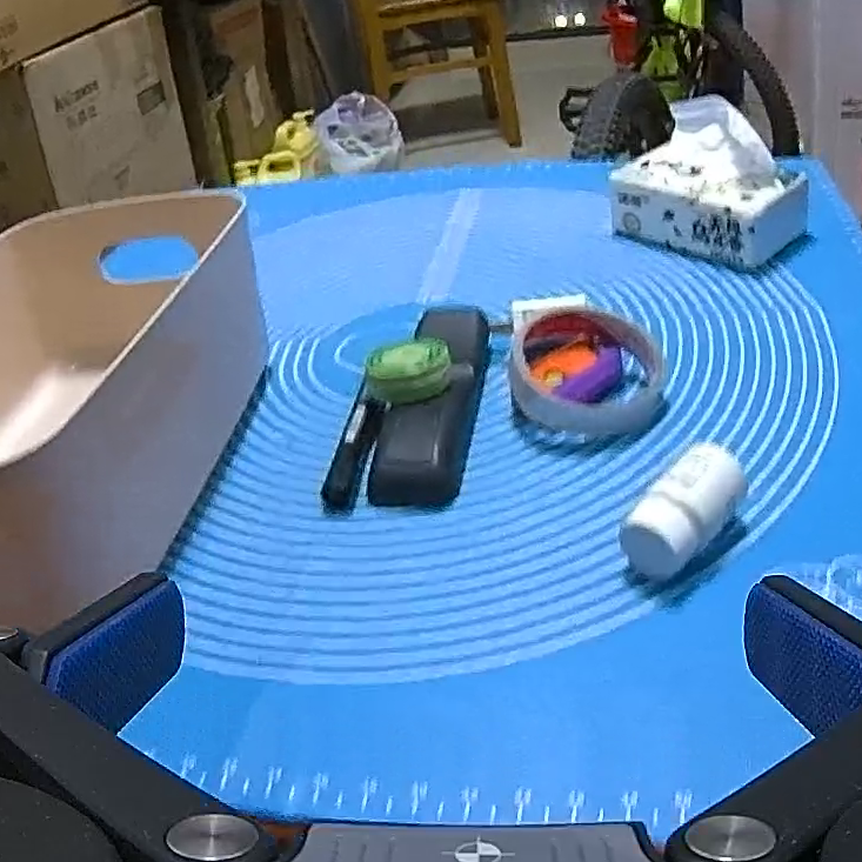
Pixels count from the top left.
will need to grip the white bottle, how wide is it
Report lengths in centimeters. Answer: 3.8
Out of the black marker and the tissue box, which is closer in? Answer: black marker
Distance of the blue mat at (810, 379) from the lens in centimeters? Answer: 50.0
Which is farther from the spot the photo was taken from, the green tape roll or the empty beige bin? Answer: empty beige bin
The black case and the white bottle: which one is nearer to the camera? Answer: white bottle
